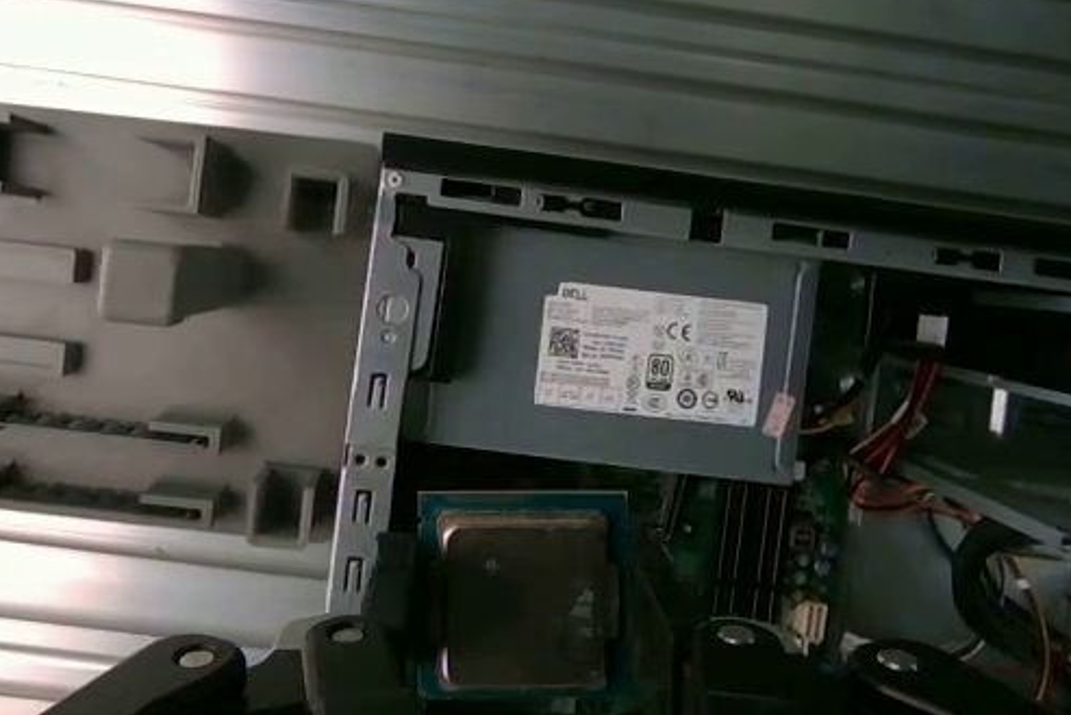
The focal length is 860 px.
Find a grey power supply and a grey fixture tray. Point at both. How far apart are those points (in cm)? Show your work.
Grey power supply: pixel (650, 364), depth ≈ 29.6 cm
Grey fixture tray: pixel (140, 318), depth ≈ 30.5 cm
Difference in the image plane ≈ 18.0 cm
Depth difference = 30.5 - 29.6 = 0.9 cm
Distance = √(difference in the image plane² + depth difference²) = √(18.0² + 0.9²) = 18.0 cm
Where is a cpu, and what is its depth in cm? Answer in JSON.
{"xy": [518, 594], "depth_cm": 15.1}
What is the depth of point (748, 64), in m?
0.46
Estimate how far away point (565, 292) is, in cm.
29.5
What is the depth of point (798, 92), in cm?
46.2
